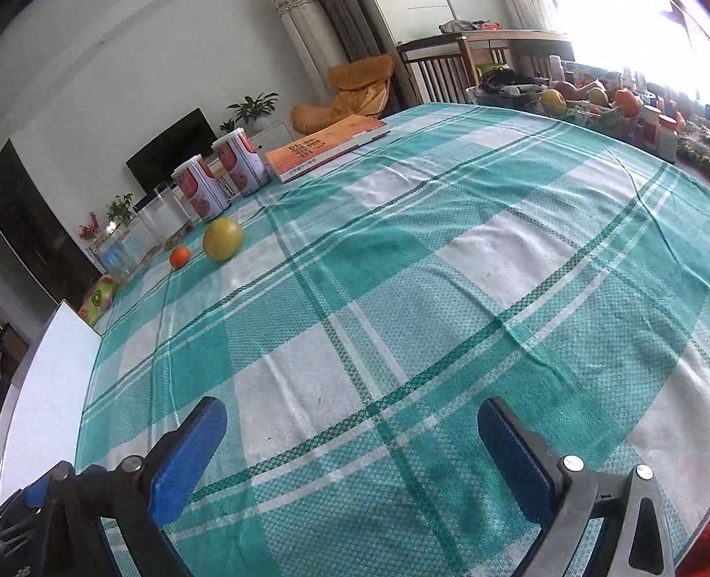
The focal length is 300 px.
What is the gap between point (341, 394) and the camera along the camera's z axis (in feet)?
0.516

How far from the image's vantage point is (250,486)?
0.130 meters

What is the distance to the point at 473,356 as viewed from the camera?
0.144m

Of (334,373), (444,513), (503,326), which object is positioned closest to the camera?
(444,513)

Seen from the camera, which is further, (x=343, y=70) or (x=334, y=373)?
(x=343, y=70)

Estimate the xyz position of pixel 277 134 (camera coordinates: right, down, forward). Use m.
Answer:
(-0.702, -1.433, 2.430)

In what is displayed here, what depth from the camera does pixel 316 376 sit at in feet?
0.563

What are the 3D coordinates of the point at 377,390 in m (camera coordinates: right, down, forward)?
(0.012, 0.054, 0.151)

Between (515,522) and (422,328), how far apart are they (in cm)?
11.7

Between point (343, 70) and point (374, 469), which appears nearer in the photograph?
point (374, 469)

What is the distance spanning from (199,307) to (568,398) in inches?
12.59

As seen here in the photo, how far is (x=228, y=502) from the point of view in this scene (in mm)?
125

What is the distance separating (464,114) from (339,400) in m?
0.517

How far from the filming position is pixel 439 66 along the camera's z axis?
62.79 inches

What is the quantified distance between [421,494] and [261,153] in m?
2.852

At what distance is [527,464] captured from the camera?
6.4 cm

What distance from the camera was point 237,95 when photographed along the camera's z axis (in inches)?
87.28

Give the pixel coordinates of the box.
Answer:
(50, 382)
